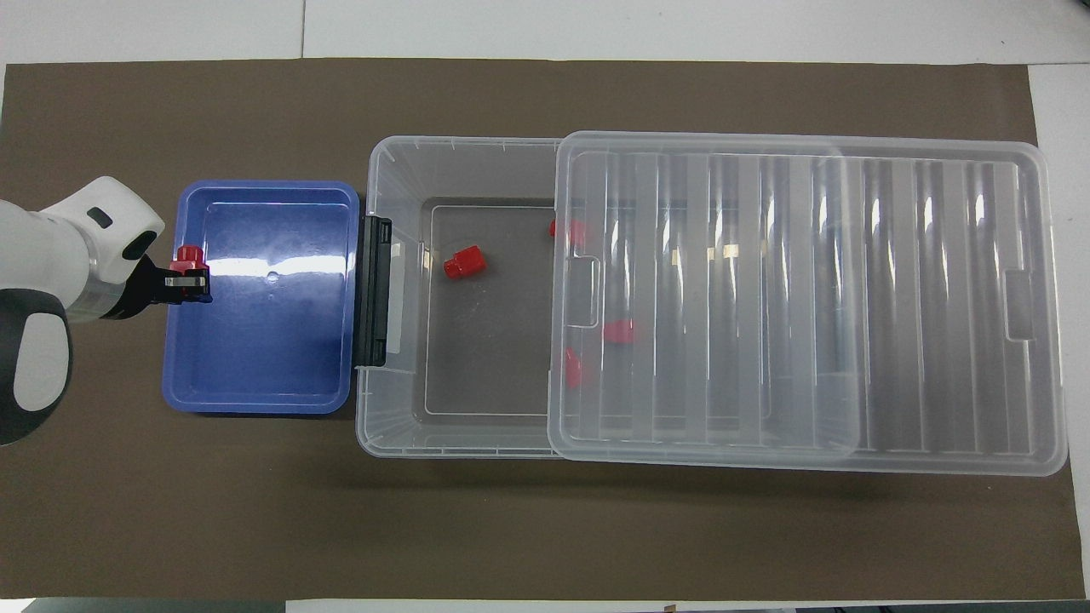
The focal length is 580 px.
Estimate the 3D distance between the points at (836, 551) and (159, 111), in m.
1.187
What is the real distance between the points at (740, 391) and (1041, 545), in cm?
54.6
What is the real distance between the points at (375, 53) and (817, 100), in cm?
67.9
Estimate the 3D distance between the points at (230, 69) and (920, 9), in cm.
108.2
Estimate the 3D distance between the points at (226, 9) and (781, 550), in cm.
116.4
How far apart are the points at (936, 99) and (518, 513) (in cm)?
88.2
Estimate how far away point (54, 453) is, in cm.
83.7
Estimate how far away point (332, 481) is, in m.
0.829
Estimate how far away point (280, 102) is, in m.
0.888
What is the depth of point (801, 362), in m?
0.674
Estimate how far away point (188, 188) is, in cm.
86.1
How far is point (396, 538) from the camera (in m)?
0.818
